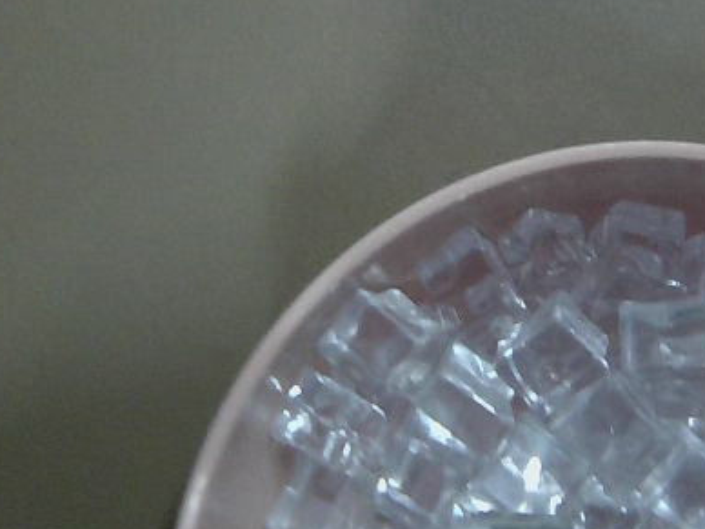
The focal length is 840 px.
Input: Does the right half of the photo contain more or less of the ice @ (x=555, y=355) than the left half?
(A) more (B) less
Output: A
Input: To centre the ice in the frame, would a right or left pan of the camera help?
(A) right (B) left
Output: A
